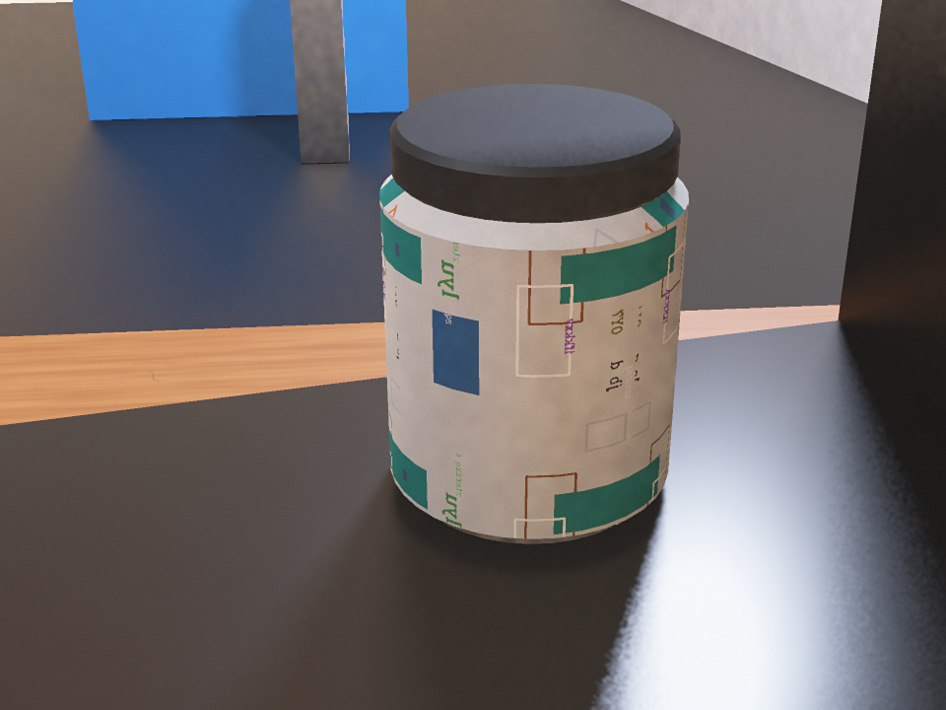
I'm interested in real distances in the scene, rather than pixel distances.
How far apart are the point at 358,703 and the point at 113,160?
9.560ft

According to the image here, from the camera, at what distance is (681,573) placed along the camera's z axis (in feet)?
1.184

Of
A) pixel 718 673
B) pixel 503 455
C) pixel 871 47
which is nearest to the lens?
pixel 718 673

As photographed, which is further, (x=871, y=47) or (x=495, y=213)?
(x=871, y=47)

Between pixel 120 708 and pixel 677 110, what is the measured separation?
3218 mm

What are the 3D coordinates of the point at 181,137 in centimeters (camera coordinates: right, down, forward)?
(-72.2, -53.9, 320.9)

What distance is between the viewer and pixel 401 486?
386 millimetres

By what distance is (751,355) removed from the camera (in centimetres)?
47.8

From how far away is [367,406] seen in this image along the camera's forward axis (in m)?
0.445

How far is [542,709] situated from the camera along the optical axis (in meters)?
0.313

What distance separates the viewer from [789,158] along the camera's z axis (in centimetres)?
304.5

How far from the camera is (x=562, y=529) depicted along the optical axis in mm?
365

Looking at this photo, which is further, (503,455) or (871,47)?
(871,47)

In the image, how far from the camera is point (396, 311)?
14.11 inches

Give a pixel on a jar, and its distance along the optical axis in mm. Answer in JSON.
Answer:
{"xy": [532, 307], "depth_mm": 332}

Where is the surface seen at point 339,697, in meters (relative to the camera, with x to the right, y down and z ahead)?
(-0.033, 0.084, 0.317)

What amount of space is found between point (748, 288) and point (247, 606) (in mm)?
2129

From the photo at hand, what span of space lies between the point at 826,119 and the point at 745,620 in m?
3.156
